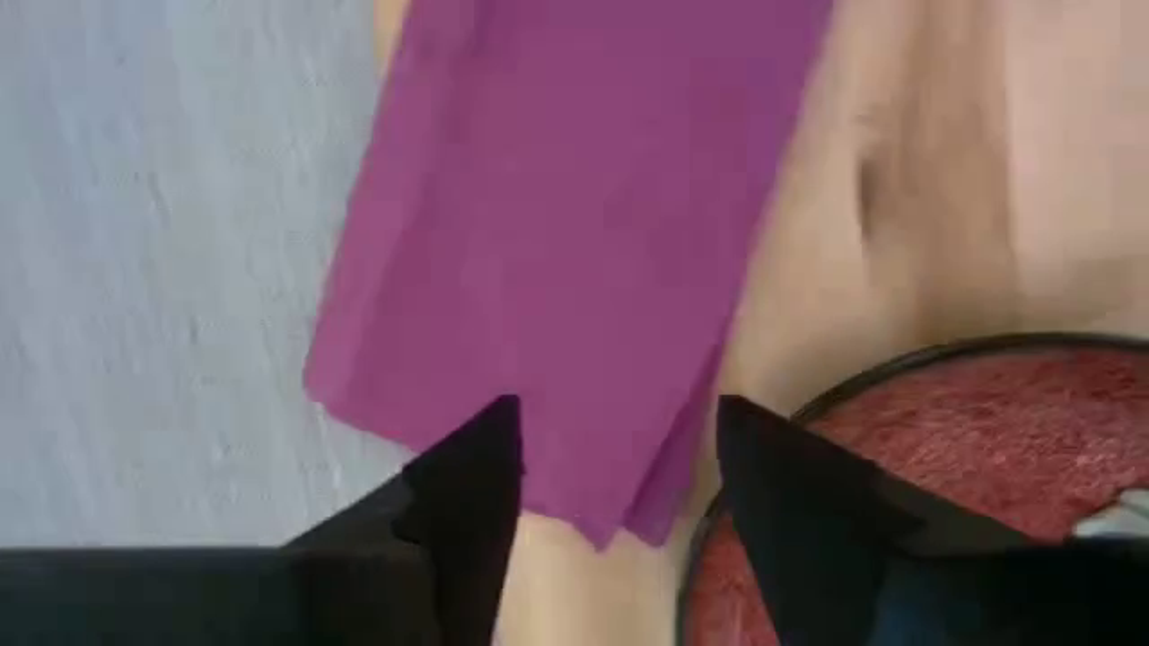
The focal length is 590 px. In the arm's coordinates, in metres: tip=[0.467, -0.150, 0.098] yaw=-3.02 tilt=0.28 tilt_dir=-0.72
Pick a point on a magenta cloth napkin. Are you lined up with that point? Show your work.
Magenta cloth napkin: at (584, 122)
Going straight down, the gripper lands at: (653, 338)
Error right in the image ≈ -0.025 m
Error up in the image ≈ 0.072 m
Image right, in the arm's axes = (cos(yaw), sin(yaw)) = (cos(-3.02), sin(-3.02)) = (-0.993, -0.121)
Image up, in the arm's axes = (-sin(yaw), cos(yaw)) = (0.121, -0.993)
Move = error right × image right + error up × image up = -0.025 × (-0.993, -0.121) + 0.072 × (0.121, -0.993) = (0.034, -0.068) m
New position = tip + move = (0.467, -0.150) + (0.034, -0.068) = (0.501, -0.218) m
Length of the move = √(0.034² + (-0.068)²) = 0.076 m
Lined up (within 0.02 m)? 0.076 ≥ 0.02, so no
